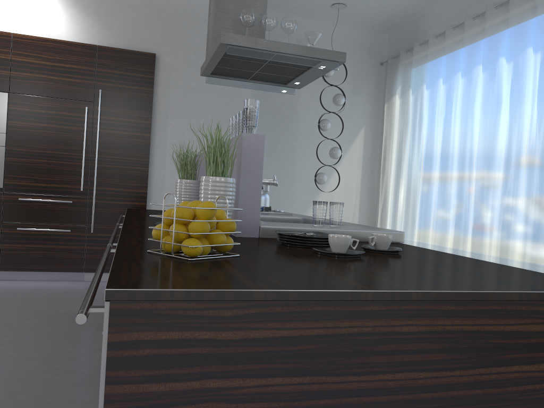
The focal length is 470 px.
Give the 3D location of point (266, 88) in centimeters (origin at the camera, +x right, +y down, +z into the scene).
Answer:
(-5, -103, 420)

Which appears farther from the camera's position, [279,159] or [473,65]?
[279,159]

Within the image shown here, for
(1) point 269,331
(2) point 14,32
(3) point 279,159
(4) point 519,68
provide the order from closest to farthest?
(1) point 269,331 < (4) point 519,68 < (2) point 14,32 < (3) point 279,159

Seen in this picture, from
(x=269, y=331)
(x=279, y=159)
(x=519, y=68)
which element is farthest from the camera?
(x=279, y=159)

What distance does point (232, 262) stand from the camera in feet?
4.12

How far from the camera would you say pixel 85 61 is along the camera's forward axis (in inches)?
193

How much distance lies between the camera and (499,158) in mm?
4582

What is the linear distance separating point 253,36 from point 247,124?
1649 millimetres

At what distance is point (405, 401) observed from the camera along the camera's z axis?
40.4 inches

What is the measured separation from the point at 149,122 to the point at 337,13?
2942 millimetres

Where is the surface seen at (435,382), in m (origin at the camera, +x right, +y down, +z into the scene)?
(0.36, 0.40, 1.05)

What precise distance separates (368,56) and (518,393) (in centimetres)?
634

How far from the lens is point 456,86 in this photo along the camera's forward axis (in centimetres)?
529

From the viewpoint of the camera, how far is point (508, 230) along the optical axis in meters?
4.42

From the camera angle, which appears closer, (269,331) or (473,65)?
(269,331)

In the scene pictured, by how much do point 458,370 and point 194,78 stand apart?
477 cm

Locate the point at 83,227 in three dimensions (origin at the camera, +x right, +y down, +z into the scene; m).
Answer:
(-1.99, 0.24, 4.96)

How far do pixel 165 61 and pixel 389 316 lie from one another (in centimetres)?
479

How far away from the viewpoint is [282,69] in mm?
3713

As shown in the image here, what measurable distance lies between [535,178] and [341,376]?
3863 millimetres

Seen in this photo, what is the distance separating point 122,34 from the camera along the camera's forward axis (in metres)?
5.07

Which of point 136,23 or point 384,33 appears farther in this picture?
point 384,33

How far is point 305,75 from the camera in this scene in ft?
12.5
